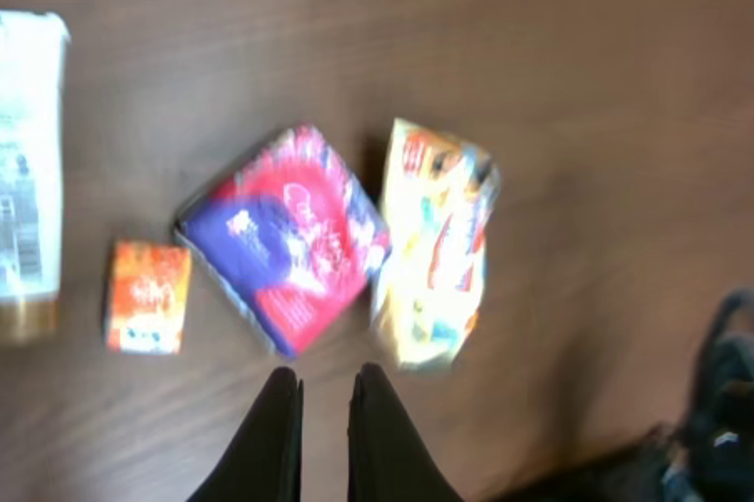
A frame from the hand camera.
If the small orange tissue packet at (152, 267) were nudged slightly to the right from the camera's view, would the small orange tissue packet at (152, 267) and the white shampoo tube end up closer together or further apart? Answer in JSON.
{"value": "further apart"}
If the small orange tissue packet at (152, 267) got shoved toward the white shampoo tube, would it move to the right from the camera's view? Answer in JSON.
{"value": "no"}
